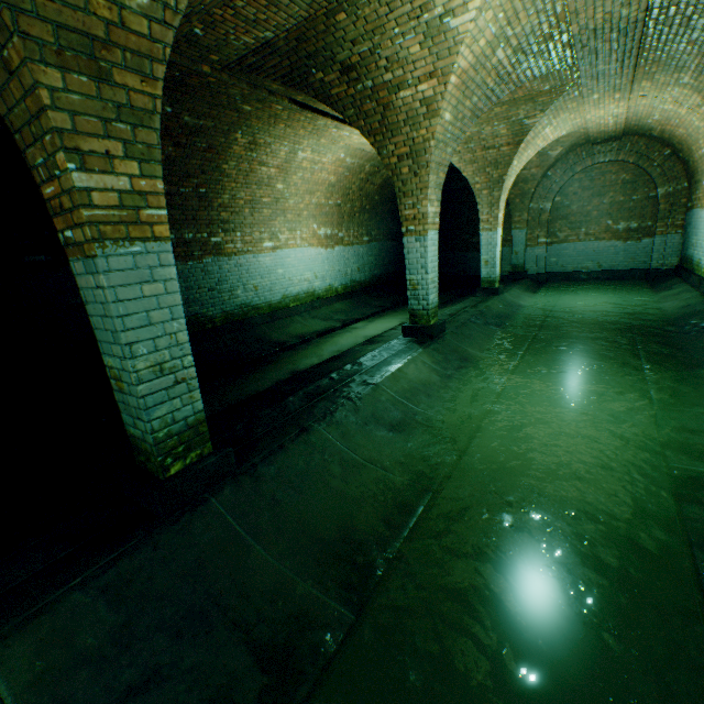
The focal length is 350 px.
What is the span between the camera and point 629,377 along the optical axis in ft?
16.9

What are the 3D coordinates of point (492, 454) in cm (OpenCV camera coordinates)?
(146, 107, 367)

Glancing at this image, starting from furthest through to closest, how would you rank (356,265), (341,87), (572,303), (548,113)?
1. (356,265)
2. (572,303)
3. (548,113)
4. (341,87)

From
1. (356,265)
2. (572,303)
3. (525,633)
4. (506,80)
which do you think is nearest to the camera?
(525,633)

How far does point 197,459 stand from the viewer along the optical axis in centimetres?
277

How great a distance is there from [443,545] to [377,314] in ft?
31.4

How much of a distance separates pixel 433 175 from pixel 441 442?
4340 millimetres

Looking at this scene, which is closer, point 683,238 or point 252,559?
point 252,559

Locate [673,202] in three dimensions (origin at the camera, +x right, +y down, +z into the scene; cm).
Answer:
(1018, -471, 1113)

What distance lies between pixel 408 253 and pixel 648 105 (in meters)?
7.36

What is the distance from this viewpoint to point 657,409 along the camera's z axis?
3.98 metres

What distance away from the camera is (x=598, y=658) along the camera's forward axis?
186 centimetres

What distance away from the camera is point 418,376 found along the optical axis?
5.09 meters

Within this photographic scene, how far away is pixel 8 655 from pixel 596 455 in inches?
177

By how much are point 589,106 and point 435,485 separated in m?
9.37

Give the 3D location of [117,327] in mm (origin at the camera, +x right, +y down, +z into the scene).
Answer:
(-1496, -158, 2242)

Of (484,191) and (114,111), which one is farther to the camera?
(484,191)

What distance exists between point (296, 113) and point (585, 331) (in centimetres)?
743

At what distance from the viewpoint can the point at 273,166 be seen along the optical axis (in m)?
8.55

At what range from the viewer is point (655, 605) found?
2.09 meters

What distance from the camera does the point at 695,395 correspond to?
13.6 feet

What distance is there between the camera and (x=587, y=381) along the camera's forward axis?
17.0ft

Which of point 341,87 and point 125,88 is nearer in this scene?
point 125,88
